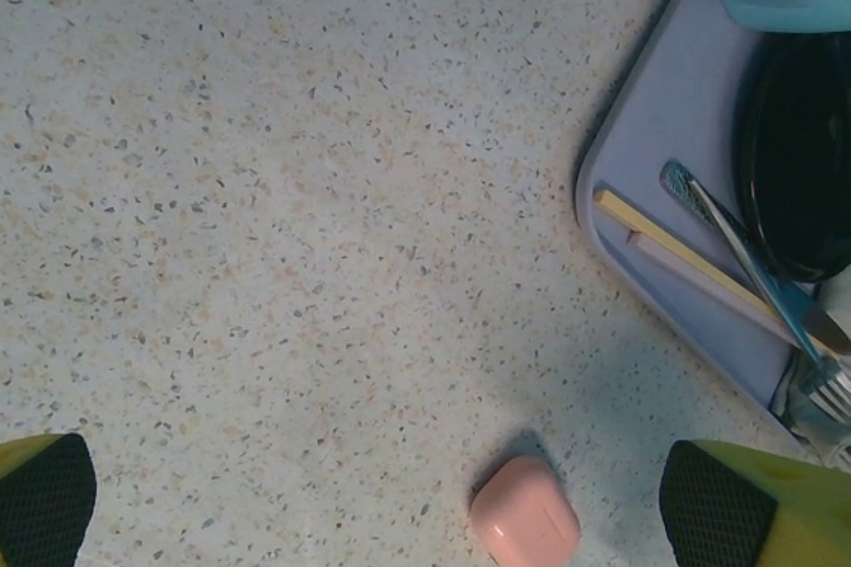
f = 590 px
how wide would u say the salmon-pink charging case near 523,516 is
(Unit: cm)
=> 4.2 centimeters
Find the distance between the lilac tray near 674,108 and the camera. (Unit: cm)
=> 29.3 centimeters
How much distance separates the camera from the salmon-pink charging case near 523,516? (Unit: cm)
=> 25.6 centimeters
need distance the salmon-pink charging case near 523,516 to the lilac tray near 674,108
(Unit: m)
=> 0.209 meters
